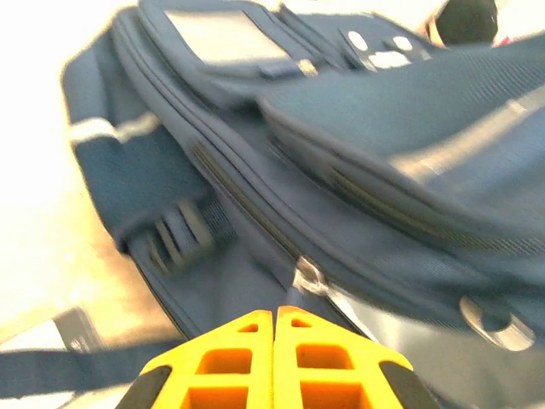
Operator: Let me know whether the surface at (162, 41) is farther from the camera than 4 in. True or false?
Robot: true
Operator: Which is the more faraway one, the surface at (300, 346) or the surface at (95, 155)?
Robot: the surface at (95, 155)
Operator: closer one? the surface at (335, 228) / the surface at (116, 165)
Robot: the surface at (335, 228)
